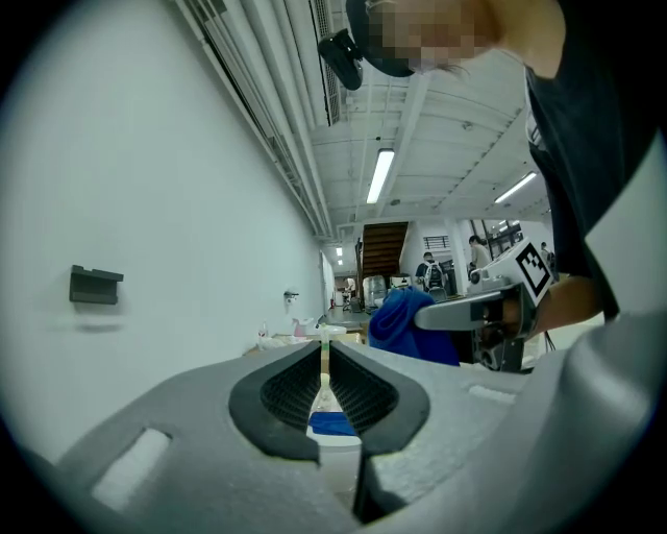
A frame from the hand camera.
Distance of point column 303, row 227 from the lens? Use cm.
309.9cm
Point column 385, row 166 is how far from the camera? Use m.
1.769m
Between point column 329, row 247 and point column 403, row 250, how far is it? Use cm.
228.6cm
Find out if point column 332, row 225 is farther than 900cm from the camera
no
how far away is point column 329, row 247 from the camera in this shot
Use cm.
459.8cm
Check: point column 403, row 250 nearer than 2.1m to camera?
no
